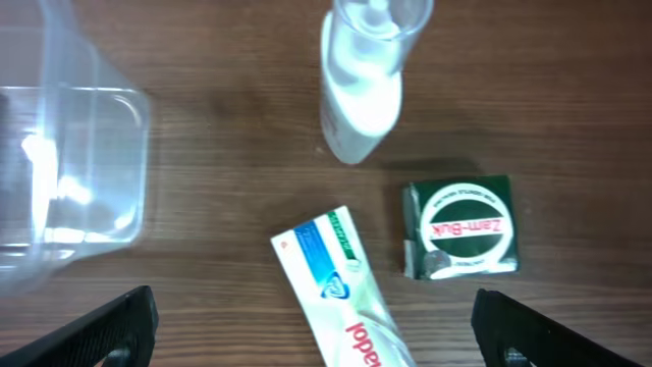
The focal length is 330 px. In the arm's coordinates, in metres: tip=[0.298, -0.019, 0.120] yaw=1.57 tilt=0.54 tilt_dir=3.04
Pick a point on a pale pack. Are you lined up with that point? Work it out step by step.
Pale pack: pixel (320, 251)
Spot straight below the gripper: (313, 259)
Gap right in the image ≈ 0.004 m
Gap up in the image ≈ 0.005 m
Image right, in the arm's axes = (cos(yaw), sin(yaw)) = (cos(1.57), sin(1.57)) = (0.001, 1.000)
Image up, in the arm's axes = (-sin(yaw), cos(yaw)) = (-1.000, 0.001)
Move = gap right × image right + gap up × image up = 0.004 × (0.001, 1.000) + 0.005 × (-1.000, 0.001) = (-0.005, 0.004) m
New position = tip + move = (0.298, -0.019) + (-0.005, 0.004) = (0.293, -0.015) m
Distance to move = √((-0.005)² + 0.004²) = 0.006 m
Lined up (within 0.02 m)? 0.006 < 0.02, so yes
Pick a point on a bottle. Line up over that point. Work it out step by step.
Bottle: pixel (372, 29)
Spot straight below the gripper: (313, 259)
Gap right in the image ≈ 0.015 m
Gap up in the image ≈ 0.084 m
Image right, in the arm's axes = (cos(yaw), sin(yaw)) = (cos(1.57), sin(1.57)) = (0.001, 1.000)
Image up, in the arm's axes = (-sin(yaw), cos(yaw)) = (-1.000, 0.001)
Move = gap right × image right + gap up × image up = 0.015 × (0.001, 1.000) + 0.084 × (-1.000, 0.001) = (-0.084, 0.015) m
New position = tip + move = (0.298, -0.019) + (-0.084, 0.015) = (0.214, -0.004) m
Distance to move = √((-0.084)² + 0.015²) = 0.085 m
Lined up before the move (within 0.02 m)? 0.085 ≥ 0.02, so no
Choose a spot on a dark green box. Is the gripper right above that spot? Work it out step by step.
Dark green box: pixel (458, 213)
Spot straight below the gripper: (313, 259)
Gap right in the image ≈ 0.091 m
Gap up in the image ≈ 0.028 m
Image right, in the arm's axes = (cos(yaw), sin(yaw)) = (cos(1.57), sin(1.57)) = (0.001, 1.000)
Image up, in the arm's axes = (-sin(yaw), cos(yaw)) = (-1.000, 0.001)
Move = gap right × image right + gap up × image up = 0.091 × (0.001, 1.000) + 0.028 × (-1.000, 0.001) = (-0.028, 0.091) m
New position = tip + move = (0.298, -0.019) + (-0.028, 0.091) = (0.270, 0.072) m
Distance to move = √((-0.028)² + 0.091²) = 0.095 m
Lined up (within 0.02 m)? 0.095 ≥ 0.02, so no
